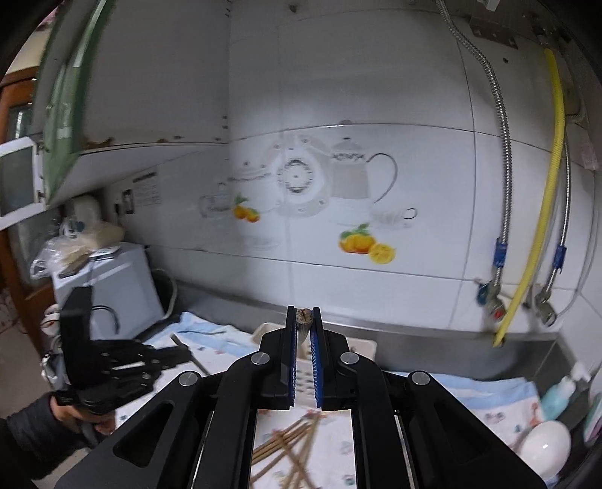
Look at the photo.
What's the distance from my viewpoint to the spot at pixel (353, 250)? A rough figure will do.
Roughly 0.40 m from the viewpoint.
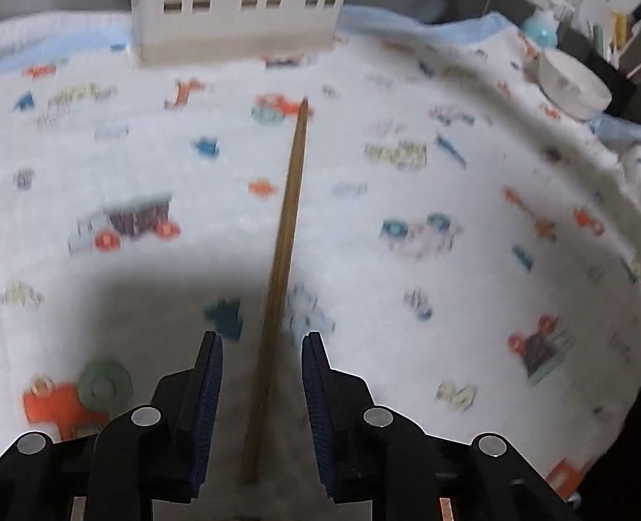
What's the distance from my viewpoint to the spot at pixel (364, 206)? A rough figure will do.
Roughly 0.21 m from the viewpoint.
